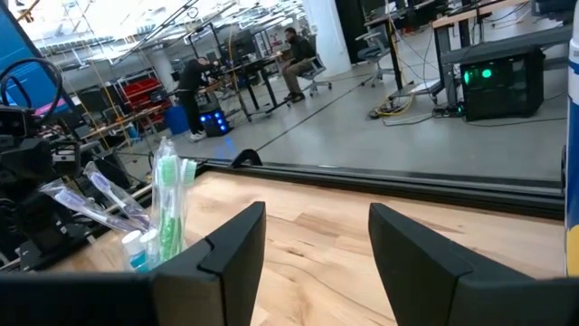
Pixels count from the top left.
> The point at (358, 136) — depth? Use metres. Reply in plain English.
The depth is 3.09 metres.
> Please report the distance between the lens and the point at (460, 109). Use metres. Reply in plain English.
Looks like 2.73 metres.
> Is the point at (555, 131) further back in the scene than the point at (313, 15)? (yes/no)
no
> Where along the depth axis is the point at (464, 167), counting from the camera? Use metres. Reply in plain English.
Somewhere near 1.97 metres.
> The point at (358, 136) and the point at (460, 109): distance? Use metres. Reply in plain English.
~0.97 metres
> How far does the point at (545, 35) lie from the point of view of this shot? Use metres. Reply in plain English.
I'd say 2.06 metres.
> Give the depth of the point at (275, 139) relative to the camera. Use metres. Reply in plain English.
That's 3.91 metres.
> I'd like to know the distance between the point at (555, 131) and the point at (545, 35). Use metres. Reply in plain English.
Roughly 0.69 metres in a straight line.
